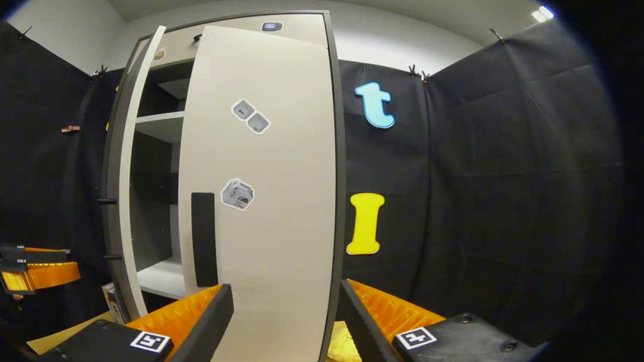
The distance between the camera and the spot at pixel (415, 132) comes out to 1235 millimeters.
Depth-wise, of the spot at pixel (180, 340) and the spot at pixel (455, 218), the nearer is the spot at pixel (180, 340).
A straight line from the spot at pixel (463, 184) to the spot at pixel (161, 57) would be 1249 millimeters long.
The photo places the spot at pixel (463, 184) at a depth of 945 millimeters.
